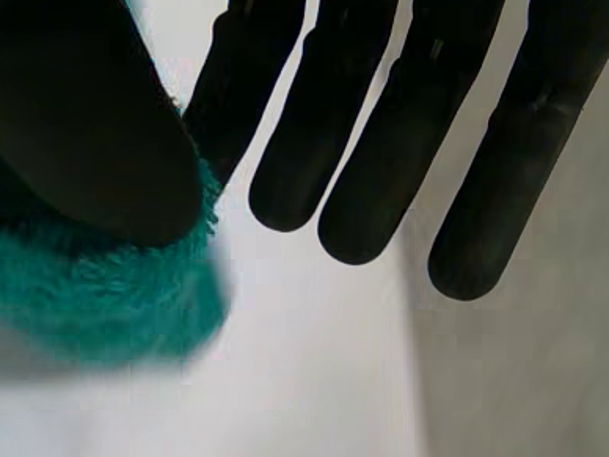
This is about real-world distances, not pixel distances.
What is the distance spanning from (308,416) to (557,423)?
1.078ft

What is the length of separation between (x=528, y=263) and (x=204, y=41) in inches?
16.81

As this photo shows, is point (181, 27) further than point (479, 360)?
No

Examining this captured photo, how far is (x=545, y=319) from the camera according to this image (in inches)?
25.03

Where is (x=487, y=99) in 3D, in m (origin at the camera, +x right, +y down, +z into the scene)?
(0.198, -0.139, 0.694)

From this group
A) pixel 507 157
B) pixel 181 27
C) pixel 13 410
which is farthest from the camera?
pixel 181 27

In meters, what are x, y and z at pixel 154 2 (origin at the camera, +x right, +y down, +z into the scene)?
(-0.080, -0.119, 0.334)

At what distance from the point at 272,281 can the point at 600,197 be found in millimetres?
397

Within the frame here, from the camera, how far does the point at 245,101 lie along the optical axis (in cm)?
13.7

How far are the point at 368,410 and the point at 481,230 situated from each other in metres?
0.434

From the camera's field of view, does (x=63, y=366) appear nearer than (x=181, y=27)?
Yes

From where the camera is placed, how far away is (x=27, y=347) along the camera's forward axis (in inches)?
8.58

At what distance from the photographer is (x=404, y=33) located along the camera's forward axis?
2.472ft

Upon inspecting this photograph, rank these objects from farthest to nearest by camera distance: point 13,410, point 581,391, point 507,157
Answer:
point 581,391 > point 13,410 > point 507,157

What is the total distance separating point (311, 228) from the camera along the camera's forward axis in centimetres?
47.3

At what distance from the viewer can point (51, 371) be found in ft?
0.740

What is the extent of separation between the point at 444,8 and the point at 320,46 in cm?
2.6

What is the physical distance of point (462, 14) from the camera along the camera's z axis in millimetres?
125

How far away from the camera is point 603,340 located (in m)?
0.610

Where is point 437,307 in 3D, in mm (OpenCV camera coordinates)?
(145, 87, 684)

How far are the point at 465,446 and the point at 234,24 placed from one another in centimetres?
61.4

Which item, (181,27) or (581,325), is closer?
(181,27)

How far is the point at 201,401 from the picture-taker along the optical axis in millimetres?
306
